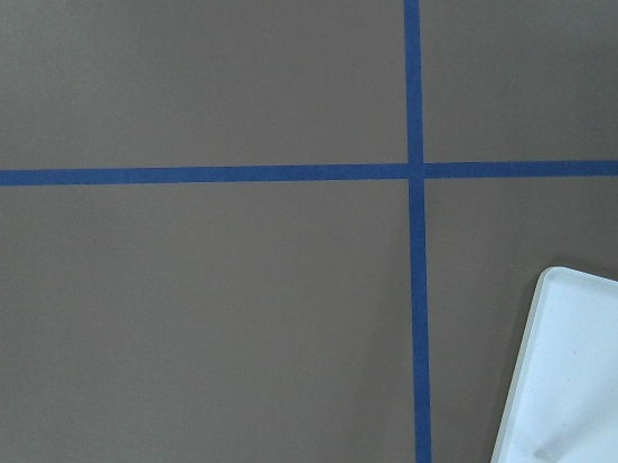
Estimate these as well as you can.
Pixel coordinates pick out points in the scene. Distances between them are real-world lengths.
Pixel (437, 47) lies at a distance from pixel (442, 394) of about 22 centimetres.
Pixel (209, 238) sits 33 centimetres from the camera.
Along the camera's viewing axis, pixel (47, 322) is 32 centimetres out.
The camera sees pixel (503, 102) at a depth of 33 centimetres.
